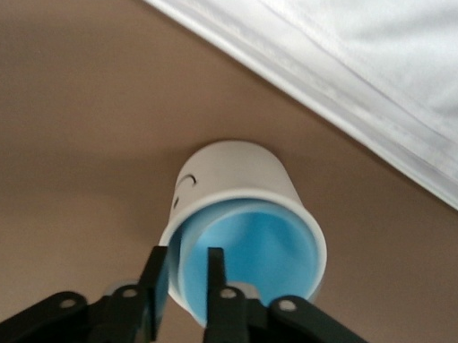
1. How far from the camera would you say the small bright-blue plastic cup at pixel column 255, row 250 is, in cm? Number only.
24.7
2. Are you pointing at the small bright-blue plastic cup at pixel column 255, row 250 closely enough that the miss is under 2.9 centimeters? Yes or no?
no
